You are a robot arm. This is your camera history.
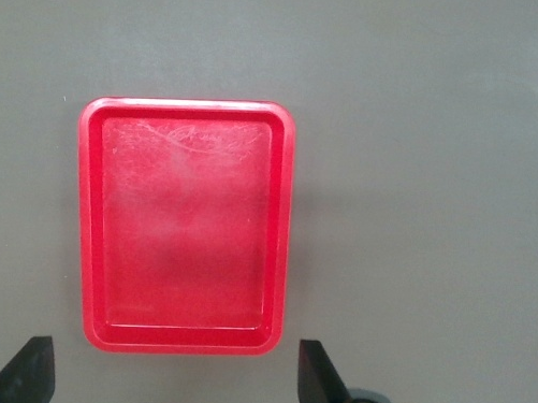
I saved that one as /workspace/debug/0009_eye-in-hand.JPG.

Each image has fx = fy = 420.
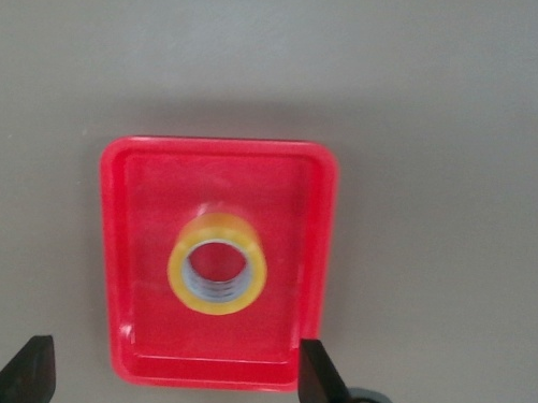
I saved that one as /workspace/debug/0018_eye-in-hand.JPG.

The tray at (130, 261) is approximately 27.0cm in width.
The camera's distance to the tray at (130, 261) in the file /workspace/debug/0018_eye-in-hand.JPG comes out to 53.1cm.
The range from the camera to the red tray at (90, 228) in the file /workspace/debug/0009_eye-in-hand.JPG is 52.5cm.
